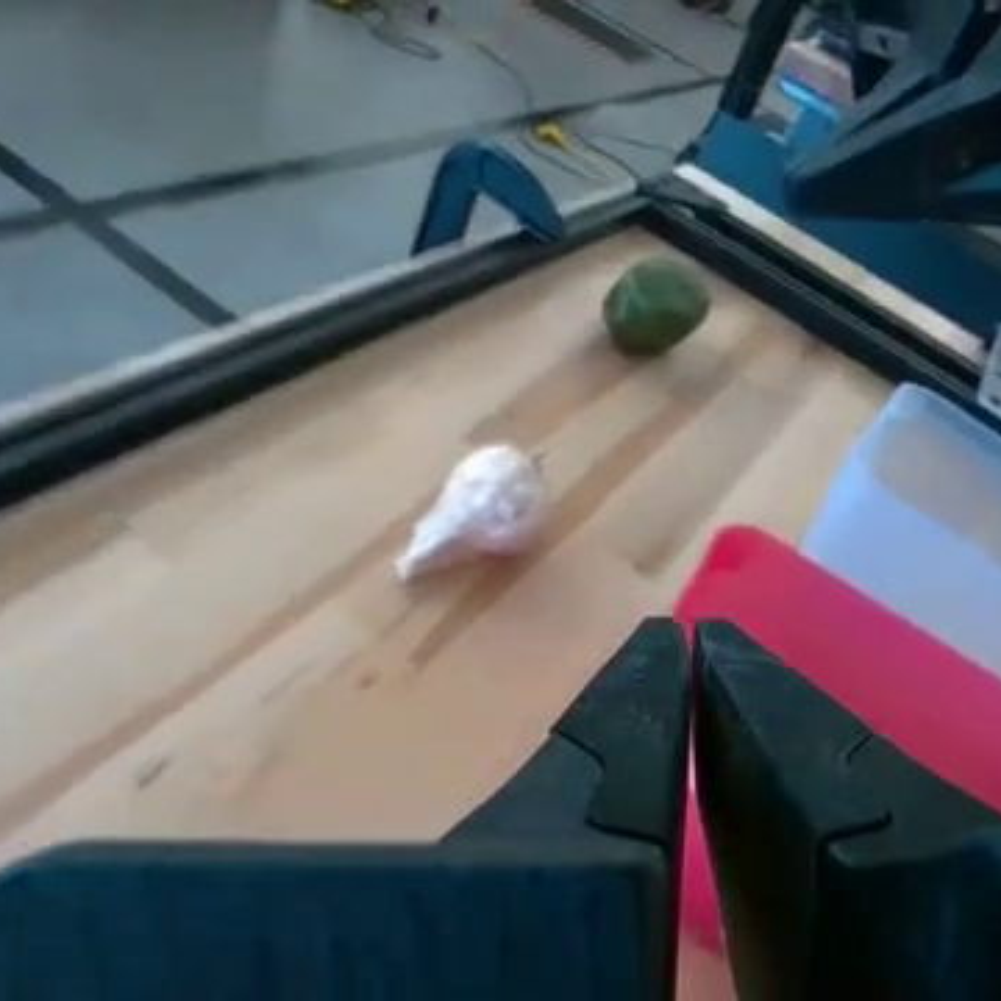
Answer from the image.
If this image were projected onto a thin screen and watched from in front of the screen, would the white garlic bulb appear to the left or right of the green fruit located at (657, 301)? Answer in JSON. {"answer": "left"}
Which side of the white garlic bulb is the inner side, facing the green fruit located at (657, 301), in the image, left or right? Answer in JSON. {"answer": "right"}
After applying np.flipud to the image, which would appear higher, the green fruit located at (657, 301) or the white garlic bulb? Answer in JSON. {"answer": "the white garlic bulb"}
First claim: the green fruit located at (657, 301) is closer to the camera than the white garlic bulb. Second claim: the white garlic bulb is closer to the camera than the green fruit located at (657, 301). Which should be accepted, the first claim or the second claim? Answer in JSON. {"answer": "the second claim"}
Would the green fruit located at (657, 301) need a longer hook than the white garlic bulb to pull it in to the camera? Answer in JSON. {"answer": "yes"}
